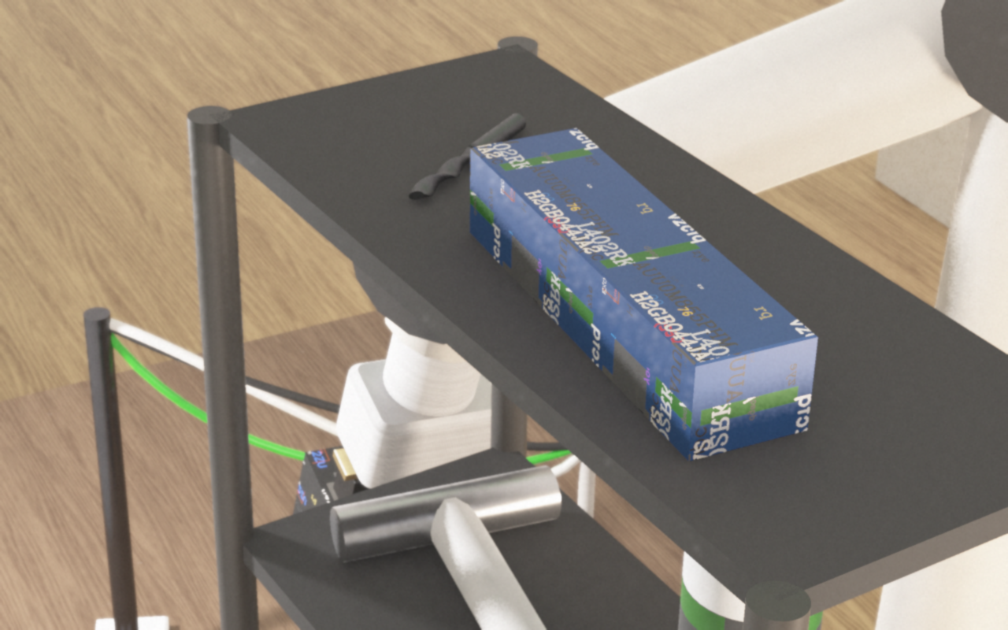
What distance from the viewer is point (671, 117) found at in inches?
39.52

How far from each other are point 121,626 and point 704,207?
2.950ft

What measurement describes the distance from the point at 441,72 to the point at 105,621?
2.779 ft

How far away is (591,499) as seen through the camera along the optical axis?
1.575 meters

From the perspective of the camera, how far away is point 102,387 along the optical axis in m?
1.476

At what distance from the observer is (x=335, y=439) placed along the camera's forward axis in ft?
6.243

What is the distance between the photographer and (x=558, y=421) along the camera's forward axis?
0.691 m

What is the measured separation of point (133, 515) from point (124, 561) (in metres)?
0.242

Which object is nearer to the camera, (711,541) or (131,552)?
(711,541)

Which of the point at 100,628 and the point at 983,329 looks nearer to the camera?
the point at 983,329

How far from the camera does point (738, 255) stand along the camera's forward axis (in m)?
0.787

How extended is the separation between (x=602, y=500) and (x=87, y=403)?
50.6 centimetres

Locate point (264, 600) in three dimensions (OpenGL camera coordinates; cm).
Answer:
(-19.9, -23.7, -169.5)

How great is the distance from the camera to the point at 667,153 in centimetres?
86.4

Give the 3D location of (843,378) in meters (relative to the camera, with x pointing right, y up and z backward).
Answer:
(0.118, -0.022, -0.711)

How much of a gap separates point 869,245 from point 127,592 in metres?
2.605

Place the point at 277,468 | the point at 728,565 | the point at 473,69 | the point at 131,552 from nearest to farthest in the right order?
the point at 728,565, the point at 473,69, the point at 131,552, the point at 277,468

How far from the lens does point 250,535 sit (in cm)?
99.8

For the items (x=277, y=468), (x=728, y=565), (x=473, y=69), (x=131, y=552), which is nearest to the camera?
(x=728, y=565)

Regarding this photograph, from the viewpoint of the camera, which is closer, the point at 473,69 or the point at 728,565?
the point at 728,565

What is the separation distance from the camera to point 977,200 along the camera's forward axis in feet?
3.167

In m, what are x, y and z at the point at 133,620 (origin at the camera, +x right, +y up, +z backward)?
(-0.288, -0.237, -1.588)

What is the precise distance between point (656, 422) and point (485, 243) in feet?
0.445
